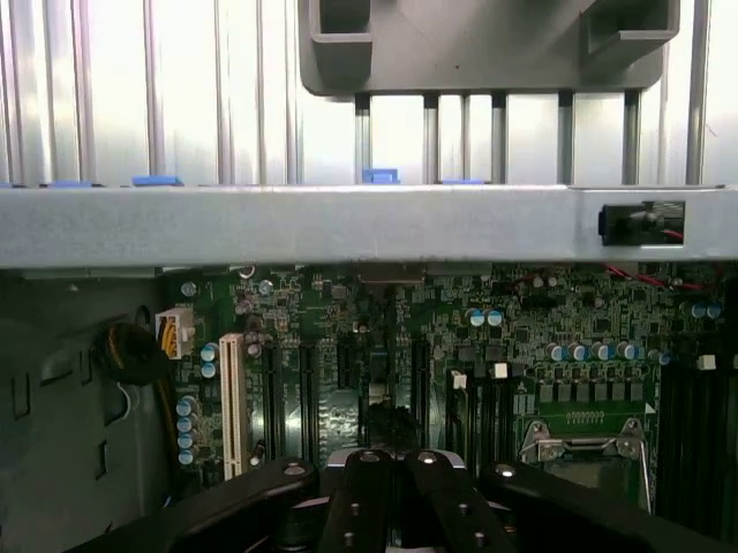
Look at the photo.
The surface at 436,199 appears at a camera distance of 0.097 meters.
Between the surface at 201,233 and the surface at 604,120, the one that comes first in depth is the surface at 201,233.
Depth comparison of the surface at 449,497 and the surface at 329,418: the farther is the surface at 329,418.
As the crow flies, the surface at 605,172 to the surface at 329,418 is 0.217 meters.
